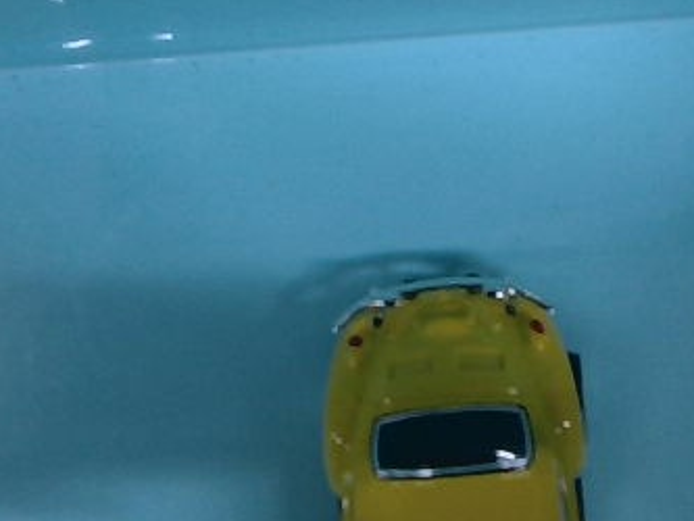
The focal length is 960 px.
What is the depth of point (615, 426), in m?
0.189
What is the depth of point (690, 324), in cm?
18.8
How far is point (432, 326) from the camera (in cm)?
16.2
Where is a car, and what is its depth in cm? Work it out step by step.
Location: (457, 386)
Edges: (326, 457), (584, 448)
Span in the image = sqrt((584 - 326)^2 + (457 - 448)^2) = 258 px
Actual span: about 4.1 cm
Distance from the camera = focal length * actual span / span in the image = 960 * 4.1 / 258 = 15.3 cm
